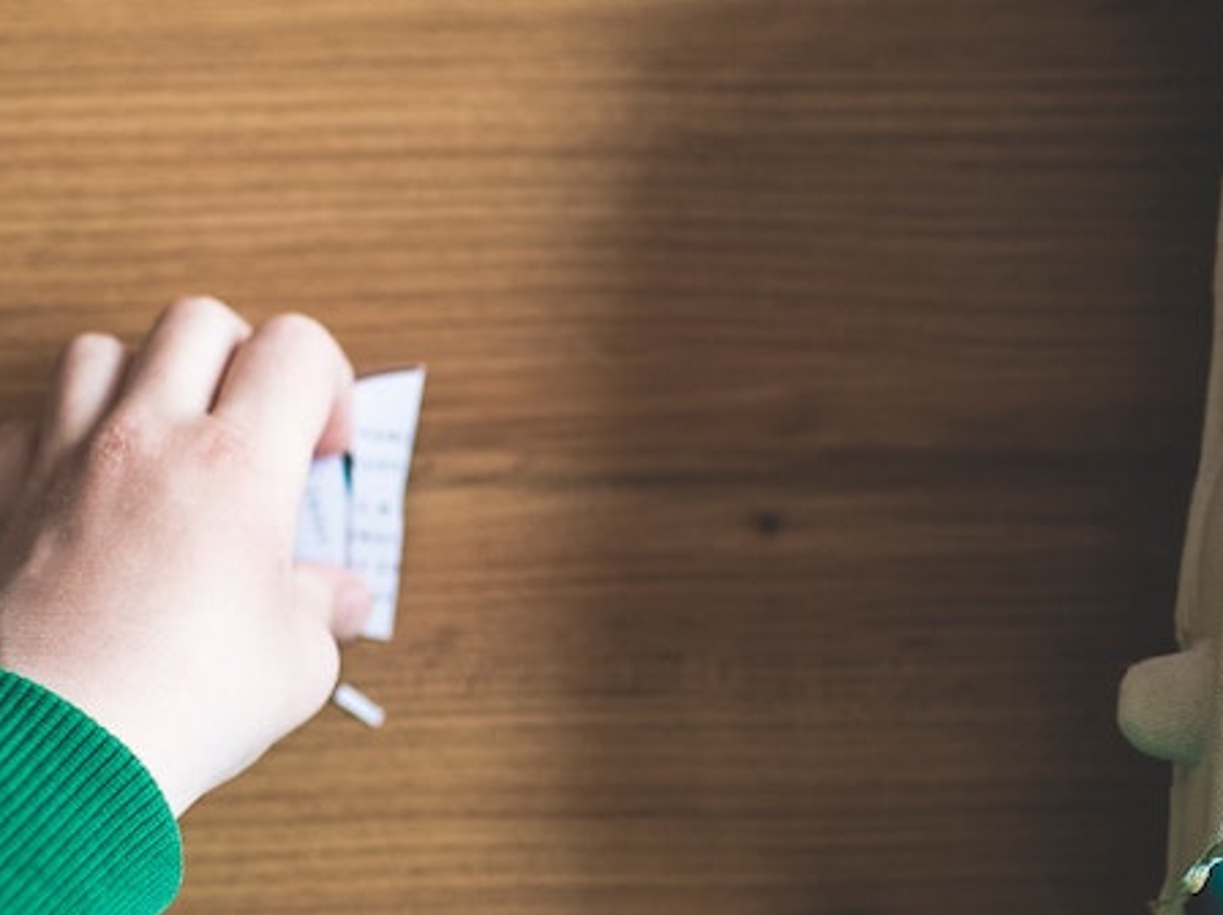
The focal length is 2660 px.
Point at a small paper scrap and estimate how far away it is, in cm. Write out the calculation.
Pixel: (366, 507)
Opposite edges: (347, 712), (382, 374)
Size in pixels = √((382 - 347)² + (712 - 374)²) = 340 px
True size ≈ 6.1 cm
Depth = focal length · true size / size in pixels = 2660 · 6.1 / 340 = 47.7 cm
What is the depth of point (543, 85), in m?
0.473
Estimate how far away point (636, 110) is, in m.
0.473
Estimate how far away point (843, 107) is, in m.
0.473
